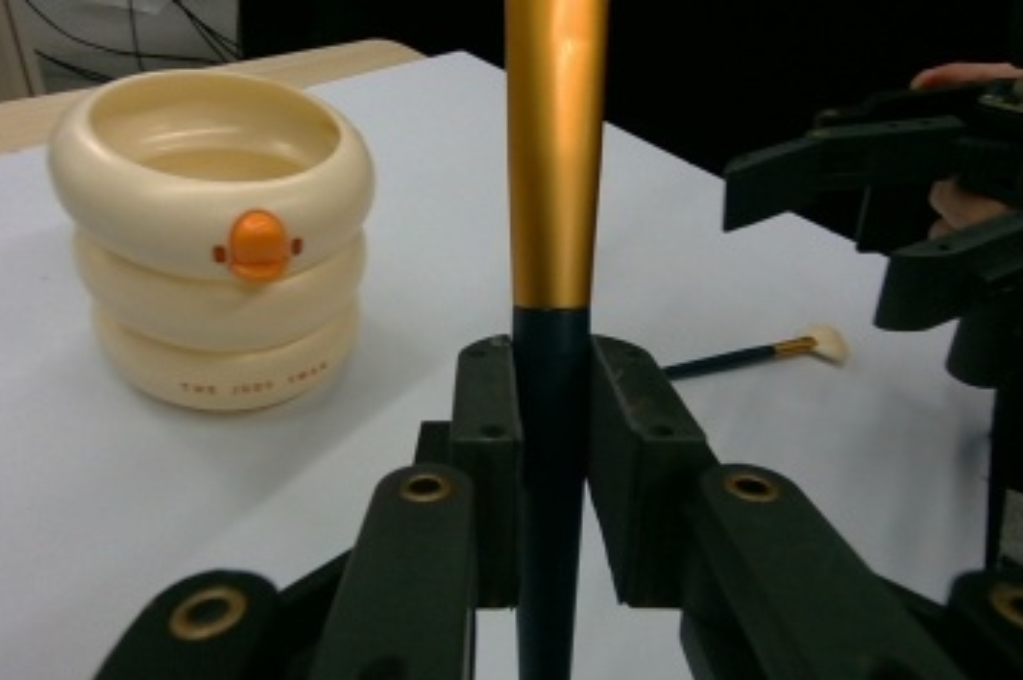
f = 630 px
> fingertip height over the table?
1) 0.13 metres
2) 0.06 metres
1) 0.13 metres
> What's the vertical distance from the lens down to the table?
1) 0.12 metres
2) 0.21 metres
2) 0.21 metres
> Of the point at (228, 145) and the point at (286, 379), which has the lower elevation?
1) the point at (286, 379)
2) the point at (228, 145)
1) the point at (286, 379)
